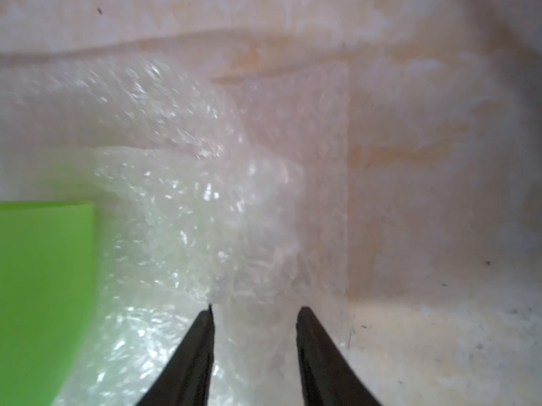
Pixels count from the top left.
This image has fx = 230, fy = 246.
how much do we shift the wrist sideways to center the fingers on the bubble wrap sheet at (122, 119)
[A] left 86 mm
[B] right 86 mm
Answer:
A
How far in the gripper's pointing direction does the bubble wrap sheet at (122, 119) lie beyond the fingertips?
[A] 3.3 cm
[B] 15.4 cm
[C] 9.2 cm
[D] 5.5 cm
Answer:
C
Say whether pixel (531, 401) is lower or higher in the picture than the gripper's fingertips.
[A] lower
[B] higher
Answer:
A
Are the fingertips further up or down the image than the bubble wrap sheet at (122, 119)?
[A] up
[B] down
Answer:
B
